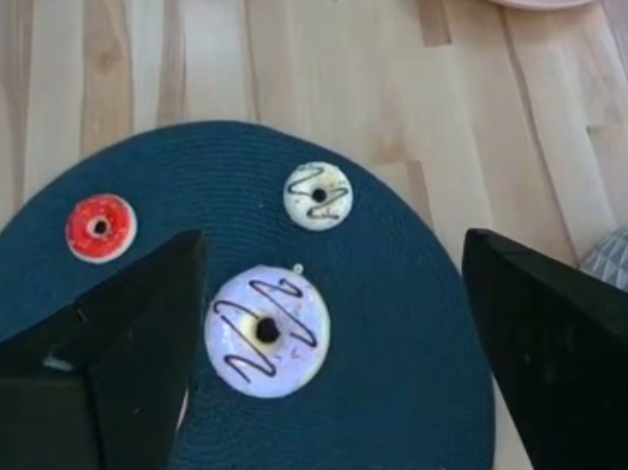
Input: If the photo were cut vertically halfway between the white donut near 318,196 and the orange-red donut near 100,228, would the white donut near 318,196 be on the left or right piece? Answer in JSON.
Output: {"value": "right"}
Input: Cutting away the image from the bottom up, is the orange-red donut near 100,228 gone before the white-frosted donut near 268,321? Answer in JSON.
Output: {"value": "no"}
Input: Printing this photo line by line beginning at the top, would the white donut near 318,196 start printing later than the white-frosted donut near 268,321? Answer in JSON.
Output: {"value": "no"}
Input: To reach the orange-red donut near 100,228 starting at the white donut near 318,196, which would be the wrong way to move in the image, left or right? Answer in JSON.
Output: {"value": "right"}
